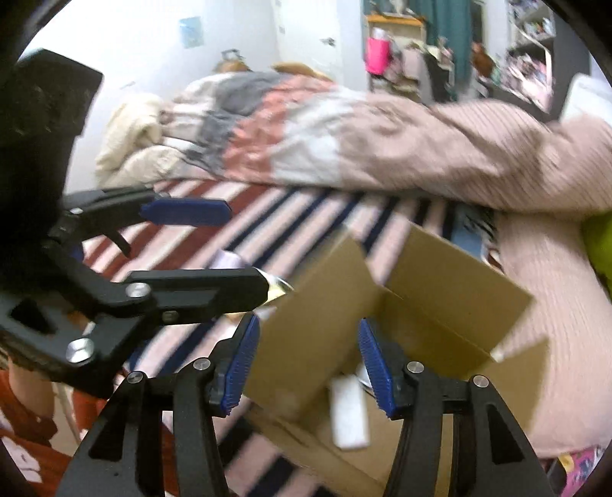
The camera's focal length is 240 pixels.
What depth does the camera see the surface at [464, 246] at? 14.7 inches
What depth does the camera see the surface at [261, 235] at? 17.1 inches
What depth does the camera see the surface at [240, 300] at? 4.2 inches
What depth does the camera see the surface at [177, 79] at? 61.4 inches
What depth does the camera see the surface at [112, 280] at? 15.2 inches
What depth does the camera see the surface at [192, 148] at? 24.0 inches
